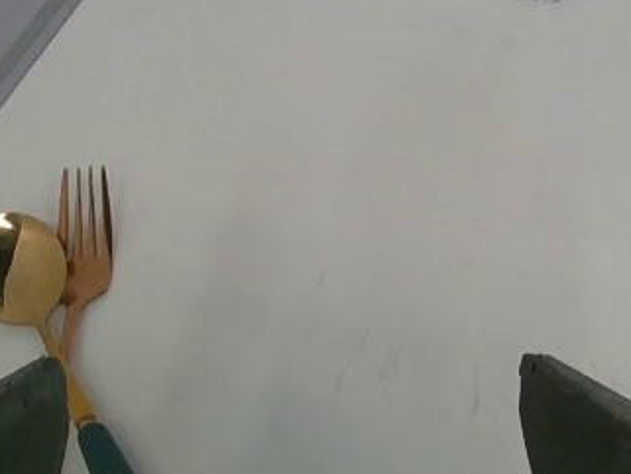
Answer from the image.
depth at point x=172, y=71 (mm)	391
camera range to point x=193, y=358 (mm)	281
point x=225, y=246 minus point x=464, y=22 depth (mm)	-94
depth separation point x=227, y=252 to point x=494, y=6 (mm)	104
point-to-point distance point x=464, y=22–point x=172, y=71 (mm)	155
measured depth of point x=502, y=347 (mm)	280
